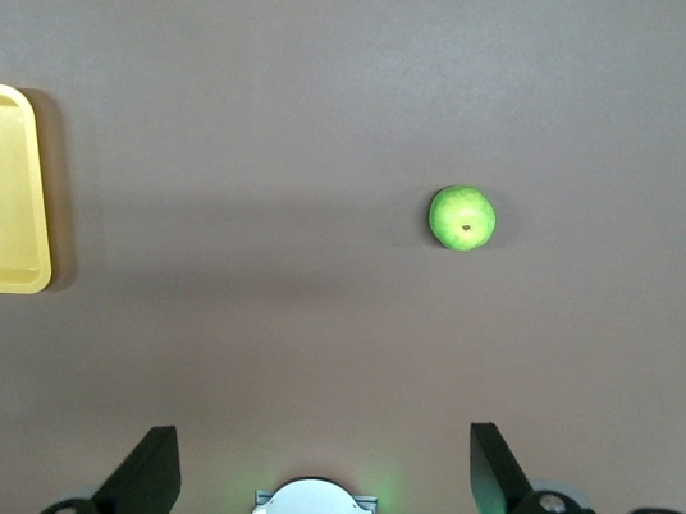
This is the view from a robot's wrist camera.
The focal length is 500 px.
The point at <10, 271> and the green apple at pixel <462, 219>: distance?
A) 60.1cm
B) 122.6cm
A

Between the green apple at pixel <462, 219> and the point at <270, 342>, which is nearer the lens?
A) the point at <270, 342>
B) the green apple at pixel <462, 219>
B

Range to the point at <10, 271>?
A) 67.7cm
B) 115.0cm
A

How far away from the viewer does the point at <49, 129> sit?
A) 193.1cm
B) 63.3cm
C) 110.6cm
B

